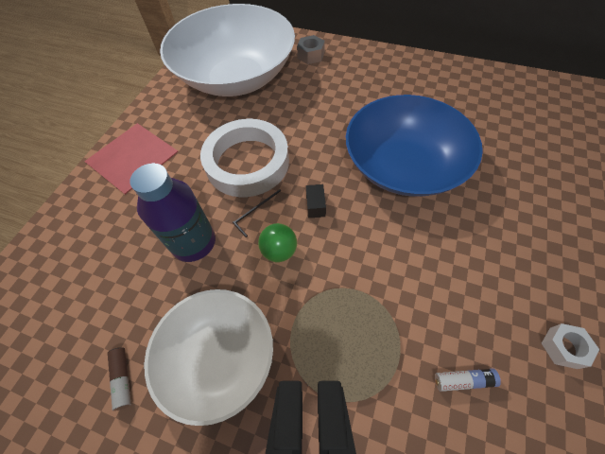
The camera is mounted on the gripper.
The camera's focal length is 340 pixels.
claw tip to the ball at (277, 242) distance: 20.9 cm.
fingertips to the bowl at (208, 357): 21.1 cm.
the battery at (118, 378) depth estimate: 29.2 cm.
